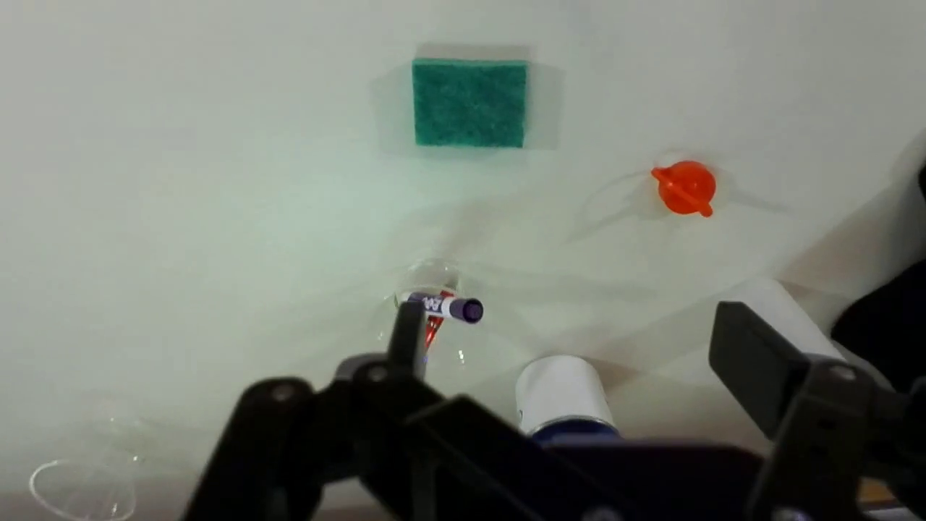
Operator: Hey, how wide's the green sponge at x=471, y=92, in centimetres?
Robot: ~8.5cm
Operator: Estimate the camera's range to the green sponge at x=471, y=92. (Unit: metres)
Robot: ~0.399m
